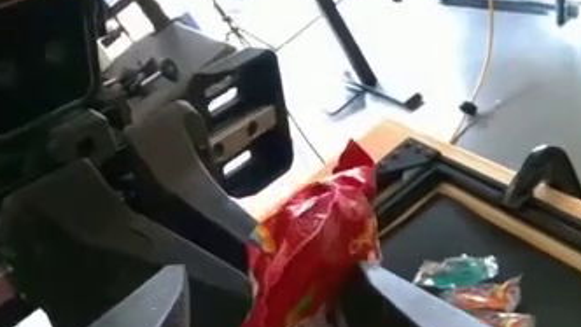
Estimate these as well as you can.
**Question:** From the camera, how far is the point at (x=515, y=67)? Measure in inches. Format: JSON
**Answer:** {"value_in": 94.9}

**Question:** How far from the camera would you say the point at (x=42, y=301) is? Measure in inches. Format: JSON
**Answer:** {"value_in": 6.1}

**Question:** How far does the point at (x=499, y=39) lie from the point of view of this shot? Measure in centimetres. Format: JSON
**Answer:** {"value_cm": 263.5}

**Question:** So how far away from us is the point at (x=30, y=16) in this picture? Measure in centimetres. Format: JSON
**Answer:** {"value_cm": 16.4}

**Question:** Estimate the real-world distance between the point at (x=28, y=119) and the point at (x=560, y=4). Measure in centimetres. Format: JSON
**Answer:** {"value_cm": 272.4}

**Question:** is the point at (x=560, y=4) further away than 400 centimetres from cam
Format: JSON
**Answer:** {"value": false}

